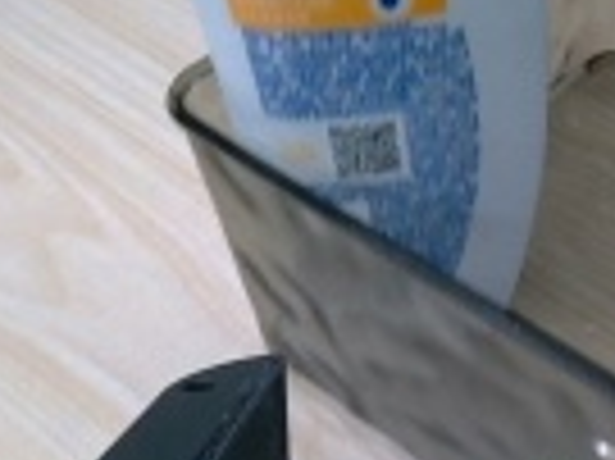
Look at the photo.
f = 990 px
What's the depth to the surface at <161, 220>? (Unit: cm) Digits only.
28.7
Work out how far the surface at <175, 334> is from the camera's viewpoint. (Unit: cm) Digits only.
26.0
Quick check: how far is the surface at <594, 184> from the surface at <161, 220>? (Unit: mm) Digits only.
120
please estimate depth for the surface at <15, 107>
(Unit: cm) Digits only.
33.3
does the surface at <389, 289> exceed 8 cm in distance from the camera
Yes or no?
yes
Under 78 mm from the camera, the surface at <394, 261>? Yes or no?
no
